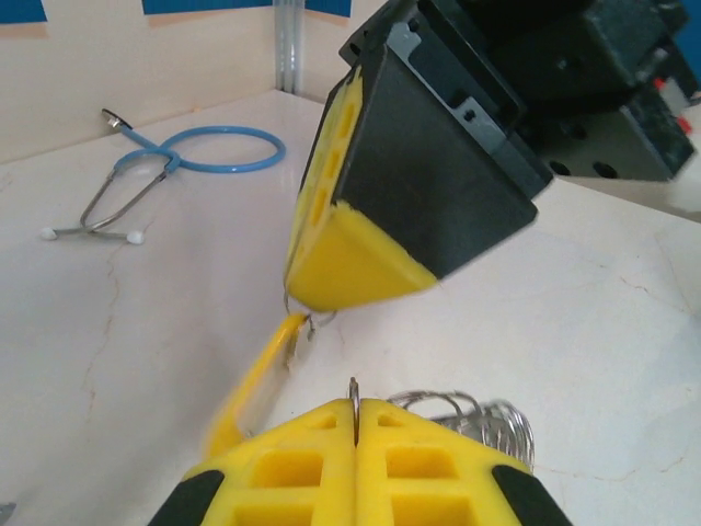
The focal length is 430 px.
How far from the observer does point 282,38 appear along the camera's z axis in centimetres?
78.3

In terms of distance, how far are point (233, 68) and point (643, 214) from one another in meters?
0.657

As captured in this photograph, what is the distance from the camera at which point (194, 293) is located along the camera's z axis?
1.111 feet

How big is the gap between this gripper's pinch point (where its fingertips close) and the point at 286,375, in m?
0.200

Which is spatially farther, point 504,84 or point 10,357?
point 10,357

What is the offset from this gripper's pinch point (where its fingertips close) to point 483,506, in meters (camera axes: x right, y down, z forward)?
(0.016, -0.002, -0.037)

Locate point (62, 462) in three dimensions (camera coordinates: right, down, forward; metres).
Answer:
(-0.153, 0.106, 0.226)

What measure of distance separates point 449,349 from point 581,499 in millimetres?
118

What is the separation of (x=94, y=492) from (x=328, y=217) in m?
0.211

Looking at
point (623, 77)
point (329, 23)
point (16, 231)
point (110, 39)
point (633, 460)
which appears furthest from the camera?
point (329, 23)

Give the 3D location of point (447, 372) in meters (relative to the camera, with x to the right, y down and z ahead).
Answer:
(0.067, 0.076, 0.298)

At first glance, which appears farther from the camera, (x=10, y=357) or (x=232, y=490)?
(x=10, y=357)

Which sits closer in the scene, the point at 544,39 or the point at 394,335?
the point at 544,39

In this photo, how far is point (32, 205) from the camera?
1.366ft

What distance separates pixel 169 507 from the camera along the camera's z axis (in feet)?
0.189

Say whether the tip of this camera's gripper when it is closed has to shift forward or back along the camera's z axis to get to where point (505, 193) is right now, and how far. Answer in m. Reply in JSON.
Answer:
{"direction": "forward", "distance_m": 0.017}

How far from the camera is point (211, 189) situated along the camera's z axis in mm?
471

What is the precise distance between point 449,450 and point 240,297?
0.949 feet

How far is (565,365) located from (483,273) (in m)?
0.110

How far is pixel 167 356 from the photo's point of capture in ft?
0.944

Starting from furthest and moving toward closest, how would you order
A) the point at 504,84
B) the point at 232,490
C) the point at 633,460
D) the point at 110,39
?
the point at 110,39
the point at 633,460
the point at 504,84
the point at 232,490

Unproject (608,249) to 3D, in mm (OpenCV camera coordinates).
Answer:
(268, -14, 445)

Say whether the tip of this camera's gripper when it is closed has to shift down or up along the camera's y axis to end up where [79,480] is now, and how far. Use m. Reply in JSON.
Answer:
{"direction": "down", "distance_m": 0.078}

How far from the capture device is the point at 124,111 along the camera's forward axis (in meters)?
0.607

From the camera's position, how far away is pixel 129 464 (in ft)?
0.752

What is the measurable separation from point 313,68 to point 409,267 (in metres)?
0.785

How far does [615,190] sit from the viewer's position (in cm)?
60.9
